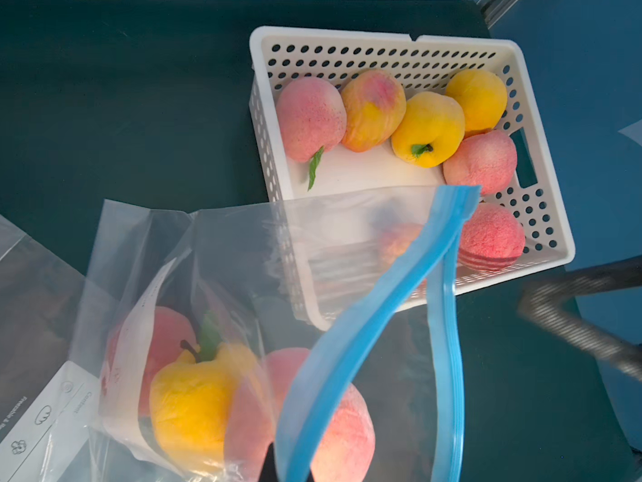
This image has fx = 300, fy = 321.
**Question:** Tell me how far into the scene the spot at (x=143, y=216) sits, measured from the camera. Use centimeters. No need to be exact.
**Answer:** 27 cm

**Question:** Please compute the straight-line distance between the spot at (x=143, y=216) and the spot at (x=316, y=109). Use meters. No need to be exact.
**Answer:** 0.19 m

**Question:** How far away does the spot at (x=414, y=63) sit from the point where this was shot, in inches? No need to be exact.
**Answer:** 15 in

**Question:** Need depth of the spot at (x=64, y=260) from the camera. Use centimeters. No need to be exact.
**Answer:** 24 cm

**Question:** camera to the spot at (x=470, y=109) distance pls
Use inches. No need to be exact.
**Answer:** 15 in

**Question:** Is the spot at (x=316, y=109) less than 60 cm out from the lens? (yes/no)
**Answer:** yes

